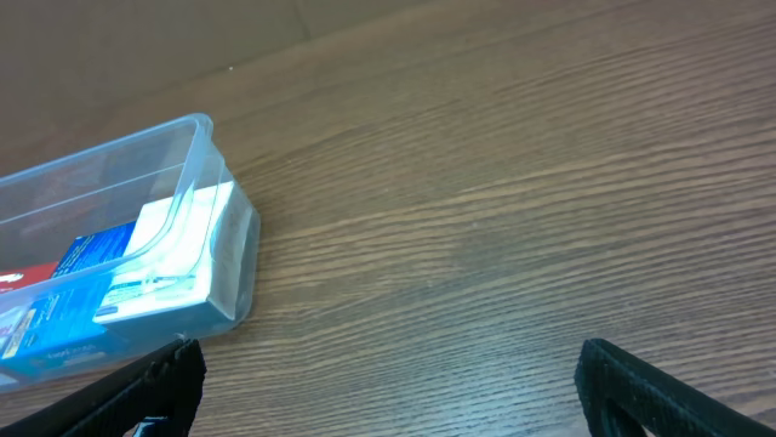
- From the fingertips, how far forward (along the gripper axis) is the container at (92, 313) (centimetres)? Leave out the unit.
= 14.2
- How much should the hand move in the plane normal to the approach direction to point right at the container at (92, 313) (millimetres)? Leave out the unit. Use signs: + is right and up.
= (-201, -100)
